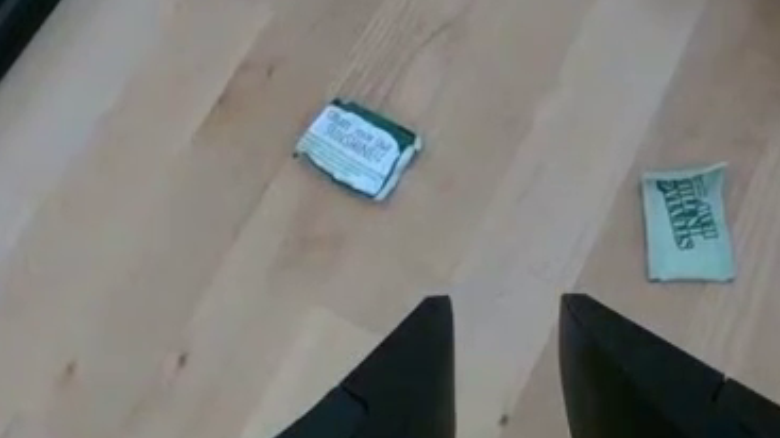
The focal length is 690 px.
I need to center on the folded packet at (362, 149). Shift left or right?
Options: left | right
left
How far forward is the flat packet at (689, 222), measured from the fingertips along where the gripper points?
Options: 8.6 cm | 4.3 cm | 17.3 cm
17.3 cm
Find the distance between the folded packet at (362, 149) and the camera.
Options: 31.4 cm | 7.7 cm | 15.5 cm
31.4 cm
Which side would I find the flat packet at (689, 222) on relative to my fingers, left or right?
Options: right | left
right
